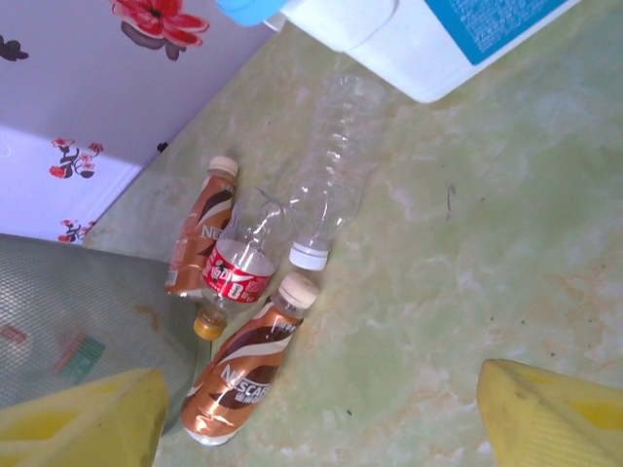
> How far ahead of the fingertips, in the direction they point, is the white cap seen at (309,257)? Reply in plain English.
Roughly 21.1 centimetres.
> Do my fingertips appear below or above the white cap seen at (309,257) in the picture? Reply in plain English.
In the picture, the fingertips are below the white cap seen at (309,257).
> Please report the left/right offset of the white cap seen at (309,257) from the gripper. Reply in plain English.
About 0.6 centimetres left, I think.
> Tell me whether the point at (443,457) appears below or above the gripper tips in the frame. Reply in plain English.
In the frame, the point at (443,457) is below the gripper tips.
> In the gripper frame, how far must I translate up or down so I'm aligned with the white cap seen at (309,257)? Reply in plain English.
You'd move 7.8 centimetres down.
